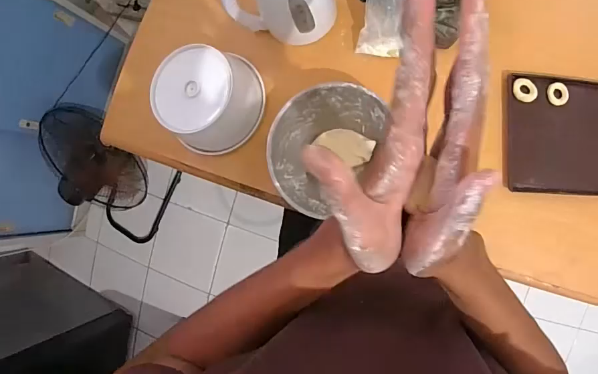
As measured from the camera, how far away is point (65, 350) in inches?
72.12

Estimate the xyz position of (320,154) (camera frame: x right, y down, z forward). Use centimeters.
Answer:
(1.0, -1.5, 18.5)

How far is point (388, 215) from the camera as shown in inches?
8.98

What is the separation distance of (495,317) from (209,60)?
1.966 feet

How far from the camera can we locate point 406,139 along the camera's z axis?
0.216m

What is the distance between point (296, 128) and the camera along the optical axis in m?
0.763

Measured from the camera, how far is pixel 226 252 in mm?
1541

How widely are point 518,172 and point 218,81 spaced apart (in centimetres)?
58.4

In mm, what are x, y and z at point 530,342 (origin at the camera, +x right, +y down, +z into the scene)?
(214, 148, 324)

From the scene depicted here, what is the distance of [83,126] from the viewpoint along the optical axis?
1.296 meters

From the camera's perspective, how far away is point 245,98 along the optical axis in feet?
2.461

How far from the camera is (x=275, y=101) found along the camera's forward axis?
819 mm

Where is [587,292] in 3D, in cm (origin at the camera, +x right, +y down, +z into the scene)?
(59.5, 22.2, 68.4)

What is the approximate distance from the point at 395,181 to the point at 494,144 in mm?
608

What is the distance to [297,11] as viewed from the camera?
665 millimetres

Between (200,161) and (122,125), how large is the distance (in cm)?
22.8
